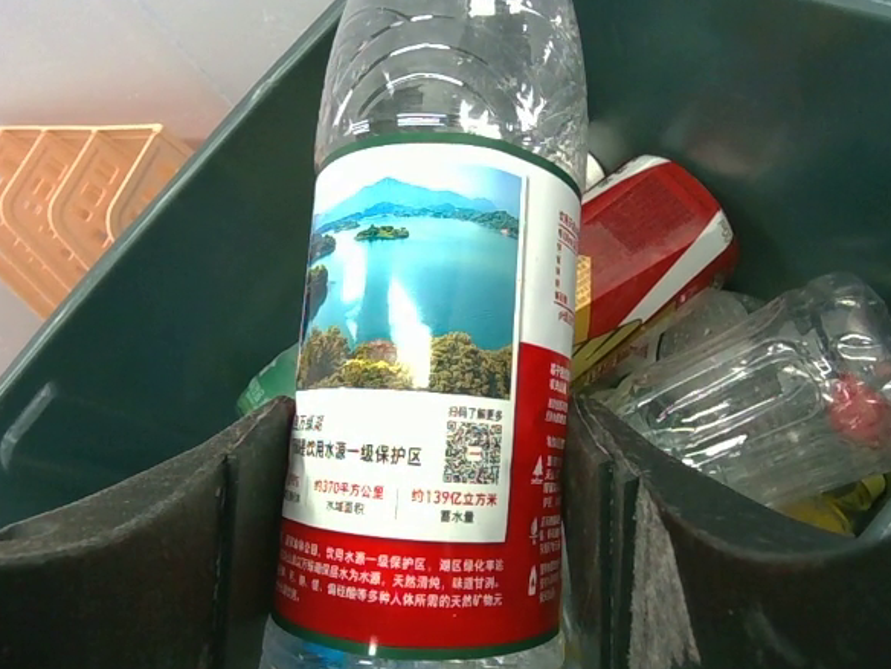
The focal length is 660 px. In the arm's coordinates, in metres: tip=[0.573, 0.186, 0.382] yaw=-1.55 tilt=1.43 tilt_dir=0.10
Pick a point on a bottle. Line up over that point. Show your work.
Bottle: at (418, 568)
Where the gripper would land: (429, 408)
Gap right in the image ≈ 0.011 m
Gap up in the image ≈ -0.039 m
Image right, in the arm's axes = (cos(yaw), sin(yaw)) = (cos(-1.55), sin(-1.55)) = (0.021, -1.000)
Image up, in the arm's axes = (-sin(yaw), cos(yaw)) = (1.000, 0.021)
Move = gap right × image right + gap up × image up = 0.011 × (0.021, -1.000) + (-0.039) × (1.000, 0.021) = (-0.039, -0.012) m
New position = tip + move = (0.573, 0.186) + (-0.039, -0.012) = (0.534, 0.174) m
Length of the move = √((-0.039)² + (-0.012)²) = 0.041 m
Lined up already (within 0.02 m)? 0.041 ≥ 0.02, so no
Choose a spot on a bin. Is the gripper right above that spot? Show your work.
Bin: at (885, 115)
Where the gripper would land: (429, 408)
Gap right in the image ≈ 0.118 m
Gap up in the image ≈ 0.084 m
Image right, in the arm's axes = (cos(yaw), sin(yaw)) = (cos(-1.55), sin(-1.55)) = (0.021, -1.000)
Image up, in the arm's axes = (-sin(yaw), cos(yaw)) = (1.000, 0.021)
Move = gap right × image right + gap up × image up = 0.118 × (0.021, -1.000) + 0.084 × (1.000, 0.021) = (0.086, -0.116) m
New position = tip + move = (0.573, 0.186) + (0.086, -0.116) = (0.659, 0.070) m
Length of the move = √(0.086² + (-0.116)²) = 0.144 m
Lined up (within 0.02 m)? 0.144 ≥ 0.02, so no
